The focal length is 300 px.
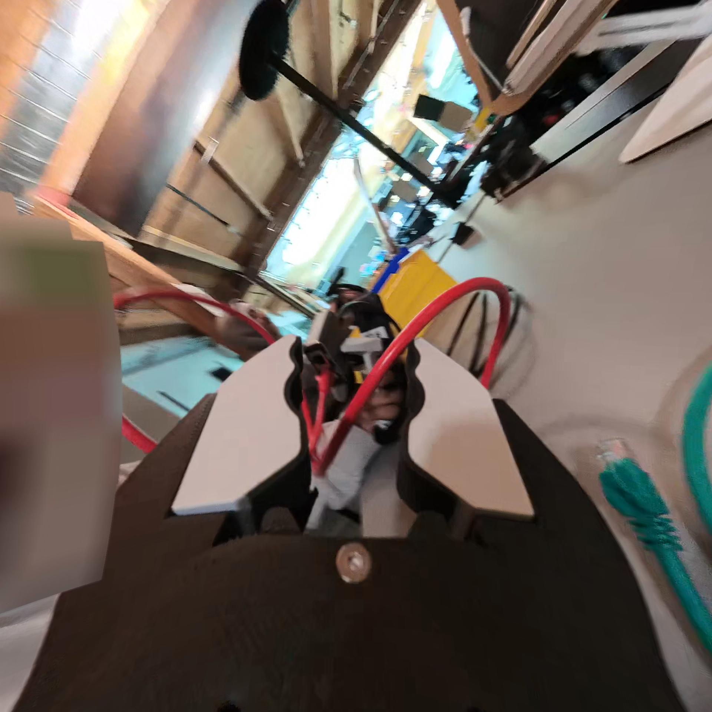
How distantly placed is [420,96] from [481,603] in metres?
3.094

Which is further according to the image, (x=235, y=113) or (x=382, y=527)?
(x=235, y=113)

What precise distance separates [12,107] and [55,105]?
0.182 metres

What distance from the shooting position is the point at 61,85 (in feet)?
5.029

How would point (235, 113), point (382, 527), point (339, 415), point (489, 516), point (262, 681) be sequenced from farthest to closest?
point (235, 113) > point (339, 415) > point (382, 527) > point (489, 516) > point (262, 681)

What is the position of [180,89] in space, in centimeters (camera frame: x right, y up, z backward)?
(-121.7, 184.3, -206.6)

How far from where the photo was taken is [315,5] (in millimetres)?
3803

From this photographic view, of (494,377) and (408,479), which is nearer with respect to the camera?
(408,479)

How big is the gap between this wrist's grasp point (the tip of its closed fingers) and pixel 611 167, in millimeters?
384

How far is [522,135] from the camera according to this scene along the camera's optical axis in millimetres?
588

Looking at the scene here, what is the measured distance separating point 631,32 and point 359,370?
15.88 inches

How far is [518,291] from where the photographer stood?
0.347 meters

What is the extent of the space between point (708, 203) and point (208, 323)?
95.80 inches

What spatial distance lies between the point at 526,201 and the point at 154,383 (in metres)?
4.819

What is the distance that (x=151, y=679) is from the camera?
0.039 m

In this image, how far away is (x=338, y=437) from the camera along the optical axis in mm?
152

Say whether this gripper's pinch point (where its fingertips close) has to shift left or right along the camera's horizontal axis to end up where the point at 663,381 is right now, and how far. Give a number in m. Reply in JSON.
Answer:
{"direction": "right", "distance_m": 0.158}

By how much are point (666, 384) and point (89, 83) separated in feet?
8.670

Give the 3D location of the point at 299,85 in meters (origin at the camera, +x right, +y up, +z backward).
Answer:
(-0.284, 1.367, -1.510)

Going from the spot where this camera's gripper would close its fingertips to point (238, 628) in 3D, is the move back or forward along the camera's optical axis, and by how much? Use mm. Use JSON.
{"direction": "back", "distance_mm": 103}

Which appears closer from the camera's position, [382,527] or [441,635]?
[441,635]

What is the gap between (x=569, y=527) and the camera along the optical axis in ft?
0.198

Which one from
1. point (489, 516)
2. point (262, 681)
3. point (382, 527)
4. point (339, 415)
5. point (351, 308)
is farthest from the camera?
point (339, 415)

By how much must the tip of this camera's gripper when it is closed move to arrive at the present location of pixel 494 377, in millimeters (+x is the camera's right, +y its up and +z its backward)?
(134, -28, -143)

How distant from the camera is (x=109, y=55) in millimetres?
1725

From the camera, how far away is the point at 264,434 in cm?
7.9

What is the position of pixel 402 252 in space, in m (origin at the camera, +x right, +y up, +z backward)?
(0.152, 0.336, -0.969)
